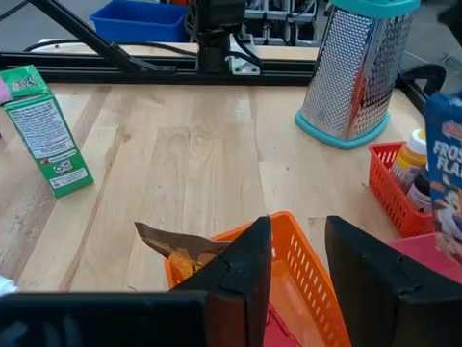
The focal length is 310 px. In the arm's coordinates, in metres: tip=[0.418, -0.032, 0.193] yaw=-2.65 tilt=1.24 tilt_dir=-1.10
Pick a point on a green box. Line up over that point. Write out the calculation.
Green box: pixel (22, 94)
Spot straight below the gripper: below the picture
Gap right in the picture ≈ -0.232 m
Gap up in the picture ≈ 0.190 m
Picture right, in the arm's axes = (cos(yaw), sin(yaw)) = (cos(-2.65), sin(-2.65)) = (-0.882, -0.472)
Picture up, in the arm's axes = (-sin(yaw), cos(yaw)) = (0.472, -0.882)
Move = gap right × picture right + gap up × picture up = -0.232 × (-0.882, -0.472) + 0.190 × (0.472, -0.882) = (0.294, -0.058) m
New position = tip + move = (0.418, -0.032) + (0.294, -0.058) = (0.712, -0.090) m
Distance to move = √(0.294² + (-0.058)²) = 0.300 m
Already lined up (within 0.02 m)? 0.300 ≥ 0.02, so no
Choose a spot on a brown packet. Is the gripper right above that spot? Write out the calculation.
Brown packet: pixel (187, 250)
Spot straight below the gripper: below the picture
Gap right in the picture ≈ -0.056 m
Gap up in the picture ≈ 0.046 m
Picture right, in the arm's axes = (cos(yaw), sin(yaw)) = (cos(-2.65), sin(-2.65)) = (-0.882, -0.472)
Picture up, in the arm's axes = (-sin(yaw), cos(yaw)) = (0.472, -0.882)
Move = gap right × picture right + gap up × picture up = -0.056 × (-0.882, -0.472) + 0.046 × (0.472, -0.882) = (0.071, -0.014) m
New position = tip + move = (0.418, -0.032) + (0.071, -0.014) = (0.489, -0.046) m
Distance to move = √(0.071² + (-0.014)²) = 0.072 m
Lined up (within 0.02 m)? 0.072 ≥ 0.02, so no
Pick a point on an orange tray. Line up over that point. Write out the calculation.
Orange tray: pixel (302, 298)
Spot straight below the gripper: below the picture
Gap right in the picture ≈ 0.032 m
Gap up in the picture ≈ 0.074 m
Picture right, in the arm's axes = (cos(yaw), sin(yaw)) = (cos(-2.65), sin(-2.65)) = (-0.882, -0.472)
Picture up, in the arm's axes = (-sin(yaw), cos(yaw)) = (0.472, -0.882)
Move = gap right × picture right + gap up × picture up = 0.032 × (-0.882, -0.472) + 0.074 × (0.472, -0.882) = (0.007, -0.080) m
New position = tip + move = (0.418, -0.032) + (0.007, -0.080) = (0.425, -0.112) m
Distance to move = √(0.007² + (-0.080)²) = 0.080 m
Already lined up (within 0.02 m)? 0.080 ≥ 0.02, so no
